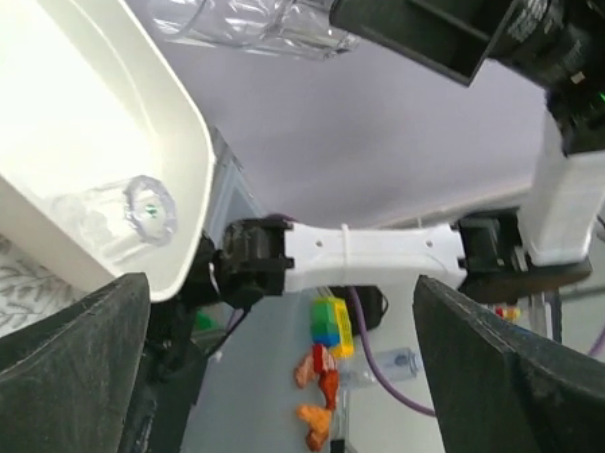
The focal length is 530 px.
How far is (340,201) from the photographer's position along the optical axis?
91.4cm

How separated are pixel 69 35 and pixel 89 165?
14.5 cm

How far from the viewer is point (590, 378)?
3.07 inches

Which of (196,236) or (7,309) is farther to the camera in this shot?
(196,236)

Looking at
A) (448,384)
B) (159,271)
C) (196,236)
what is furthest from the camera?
(196,236)

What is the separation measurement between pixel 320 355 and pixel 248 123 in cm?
42.6

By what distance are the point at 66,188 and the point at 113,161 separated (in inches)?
3.34

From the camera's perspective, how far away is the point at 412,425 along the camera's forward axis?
80.57 inches

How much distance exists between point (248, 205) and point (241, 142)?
0.10 m

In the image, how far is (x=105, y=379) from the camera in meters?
0.11

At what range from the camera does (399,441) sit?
2.04 meters

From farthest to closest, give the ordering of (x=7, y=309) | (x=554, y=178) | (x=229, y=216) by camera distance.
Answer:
(x=229, y=216), (x=554, y=178), (x=7, y=309)

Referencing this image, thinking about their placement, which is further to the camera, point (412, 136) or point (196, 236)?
point (412, 136)

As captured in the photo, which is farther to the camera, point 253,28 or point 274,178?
point 274,178

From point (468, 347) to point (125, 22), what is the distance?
55.3 centimetres

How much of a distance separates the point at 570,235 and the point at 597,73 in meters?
0.19

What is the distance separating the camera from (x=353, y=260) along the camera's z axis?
0.56 metres

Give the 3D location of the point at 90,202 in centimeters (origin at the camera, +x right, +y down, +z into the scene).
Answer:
(-18.4, -2.1, 45.2)

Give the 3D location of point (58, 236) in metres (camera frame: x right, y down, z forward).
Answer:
(-0.184, 0.008, 0.392)

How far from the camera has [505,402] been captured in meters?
0.09

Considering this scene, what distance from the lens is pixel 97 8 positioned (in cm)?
54.2

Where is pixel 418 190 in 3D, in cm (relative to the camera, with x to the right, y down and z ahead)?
(19.3, -6.0, 88.9)

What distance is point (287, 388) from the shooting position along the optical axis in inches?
32.62
